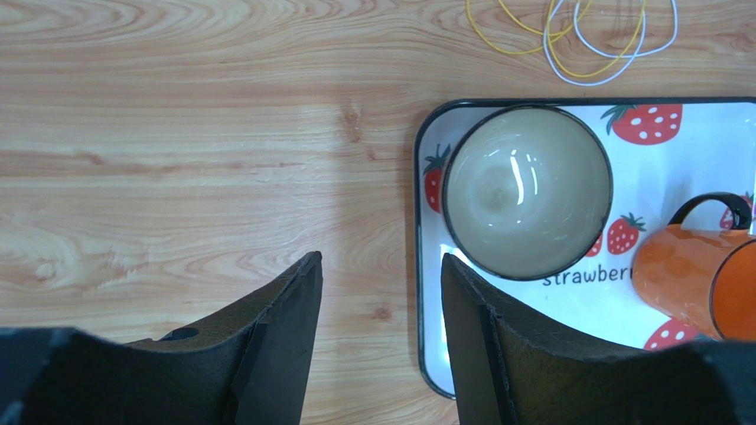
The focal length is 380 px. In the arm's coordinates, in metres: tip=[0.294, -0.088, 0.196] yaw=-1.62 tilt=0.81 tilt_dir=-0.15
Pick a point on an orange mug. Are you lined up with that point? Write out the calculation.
Orange mug: at (694, 264)
Where the gripper would land if lowered vertically: (359, 223)
Gap right in the picture: about 0.265 m
Gap up in the picture: about -0.028 m
Picture right, in the arm's axes = (cos(yaw), sin(yaw)) = (cos(-1.62), sin(-1.62)) = (-0.049, -0.999)
Picture up, in the arm's axes = (-sin(yaw), cos(yaw)) = (0.999, -0.049)
Move = gap right * picture right + gap up * picture up = 0.265 * (-0.049, -0.999) + (-0.028) * (0.999, -0.049) = (-0.041, -0.263) m
Target = tip + move = (0.294, -0.088) + (-0.041, -0.263) = (0.253, -0.351) m
Length of the move = sqrt((-0.041)^2 + (-0.263)^2) = 0.266 m
Lined up (within 0.02 m)? 0.266 >= 0.02, so no
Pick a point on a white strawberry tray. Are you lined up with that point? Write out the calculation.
White strawberry tray: at (678, 140)
Where the gripper would land if lowered vertically: (359, 223)
Gap right in the picture: about 0.299 m
Gap up in the picture: about 0.078 m
Picture right, in the arm's axes = (cos(yaw), sin(yaw)) = (cos(-1.62), sin(-1.62)) = (-0.049, -0.999)
Picture up, in the arm's axes = (-sin(yaw), cos(yaw)) = (0.999, -0.049)
Move = gap right * picture right + gap up * picture up = 0.299 * (-0.049, -0.999) + 0.078 * (0.999, -0.049) = (0.063, -0.303) m
Target = tip + move = (0.294, -0.088) + (0.063, -0.303) = (0.357, -0.391) m
Length of the move = sqrt(0.063^2 + (-0.303)^2) = 0.309 m
Lined up (within 0.02 m)? 0.309 >= 0.02, so no
